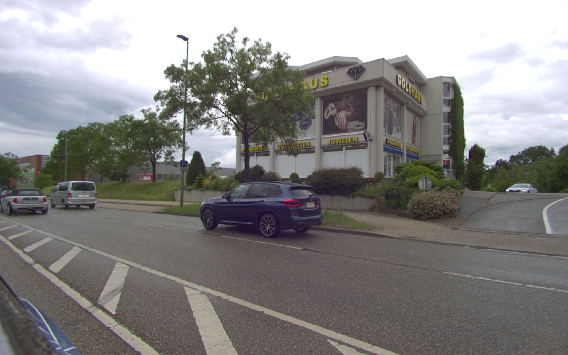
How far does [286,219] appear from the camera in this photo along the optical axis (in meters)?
8.26

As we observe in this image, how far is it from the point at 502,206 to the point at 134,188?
39273mm

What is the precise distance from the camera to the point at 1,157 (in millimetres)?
58484

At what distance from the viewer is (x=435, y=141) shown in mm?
31626

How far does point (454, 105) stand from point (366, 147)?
12.3 metres

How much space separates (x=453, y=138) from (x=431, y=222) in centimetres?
2452

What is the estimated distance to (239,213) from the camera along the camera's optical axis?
31.0 ft

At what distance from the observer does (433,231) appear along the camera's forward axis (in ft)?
30.7

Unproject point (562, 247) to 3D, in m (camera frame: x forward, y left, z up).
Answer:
(7.16, -6.86, -1.66)

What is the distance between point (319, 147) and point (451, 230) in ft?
55.6

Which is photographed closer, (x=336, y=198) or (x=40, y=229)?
(x=336, y=198)

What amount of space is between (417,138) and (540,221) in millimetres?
23428

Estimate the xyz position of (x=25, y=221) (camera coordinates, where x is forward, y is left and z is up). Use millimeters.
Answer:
(12900, 11100, -1923)

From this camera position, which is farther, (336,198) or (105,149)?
(105,149)

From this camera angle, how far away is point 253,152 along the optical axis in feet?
102

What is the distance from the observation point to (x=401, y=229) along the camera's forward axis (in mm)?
10017

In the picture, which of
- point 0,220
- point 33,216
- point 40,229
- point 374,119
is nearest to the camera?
point 40,229

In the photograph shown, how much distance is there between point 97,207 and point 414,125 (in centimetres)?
3010

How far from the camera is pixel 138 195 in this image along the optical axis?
35403mm

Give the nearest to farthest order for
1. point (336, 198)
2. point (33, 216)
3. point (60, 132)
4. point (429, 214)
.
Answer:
point (336, 198)
point (429, 214)
point (33, 216)
point (60, 132)

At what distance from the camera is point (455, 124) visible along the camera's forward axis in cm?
3127

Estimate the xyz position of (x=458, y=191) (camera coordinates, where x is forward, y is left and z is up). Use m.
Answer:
(12.60, -7.63, -0.61)

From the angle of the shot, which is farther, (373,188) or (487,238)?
(373,188)
